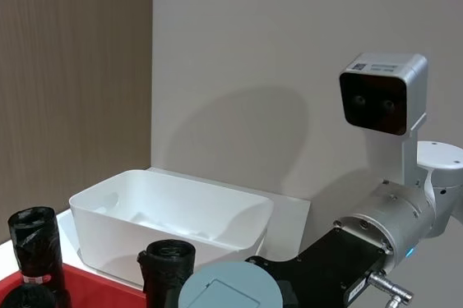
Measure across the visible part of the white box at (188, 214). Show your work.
Physical size ~ 31.3 cm
Opposite edges: (79, 242), (259, 196)
Size in the image = sqrt((259 - 79)**2 + (242 - 196)**2) = 186 px
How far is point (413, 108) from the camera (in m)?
0.182
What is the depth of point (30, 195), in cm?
61.0
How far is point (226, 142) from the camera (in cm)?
89.8
